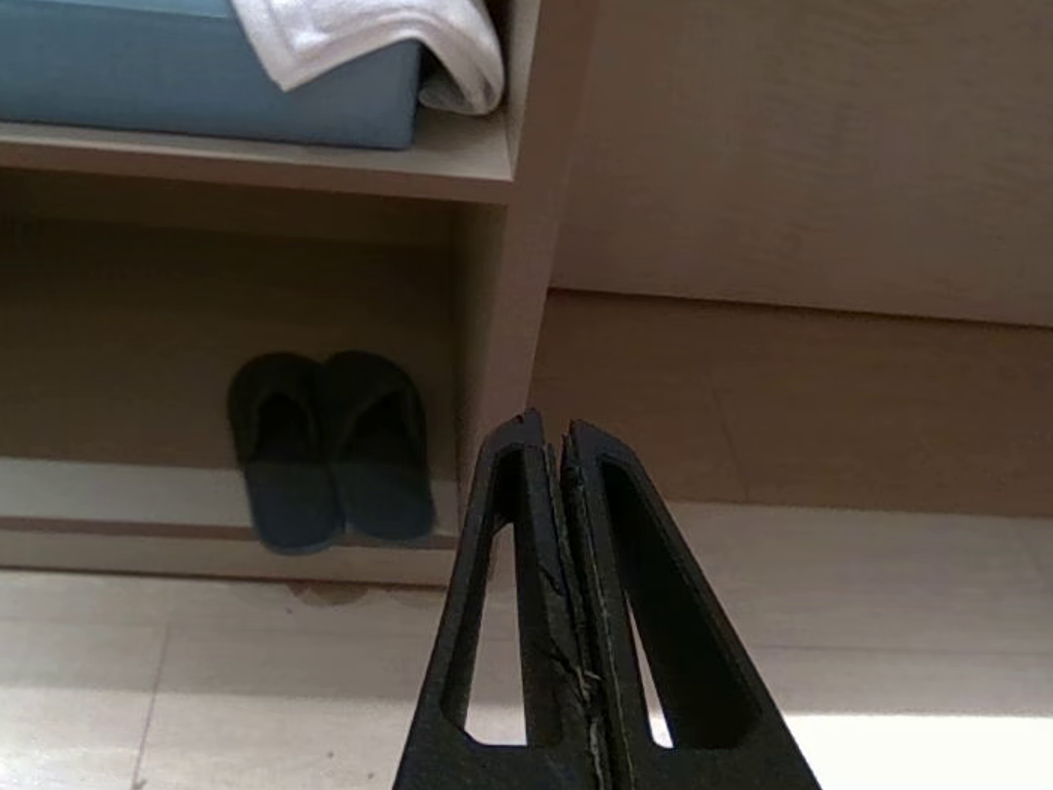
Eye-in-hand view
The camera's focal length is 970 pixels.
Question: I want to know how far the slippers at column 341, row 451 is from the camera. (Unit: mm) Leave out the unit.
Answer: 912

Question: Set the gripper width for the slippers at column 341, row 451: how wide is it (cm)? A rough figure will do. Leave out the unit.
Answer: 18

